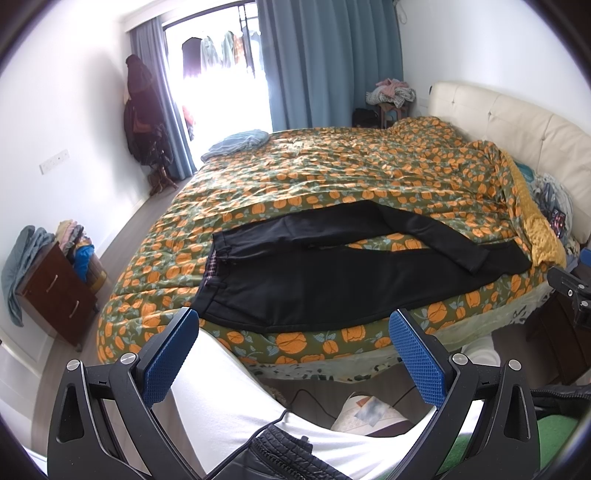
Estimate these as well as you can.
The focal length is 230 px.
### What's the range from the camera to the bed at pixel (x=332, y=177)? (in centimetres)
98 cm

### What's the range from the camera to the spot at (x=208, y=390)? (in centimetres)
27 cm

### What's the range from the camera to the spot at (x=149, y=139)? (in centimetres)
197 cm

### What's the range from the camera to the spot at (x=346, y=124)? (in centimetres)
233 cm

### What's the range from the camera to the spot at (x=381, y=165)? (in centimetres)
107 cm

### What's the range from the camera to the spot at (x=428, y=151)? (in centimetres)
108 cm

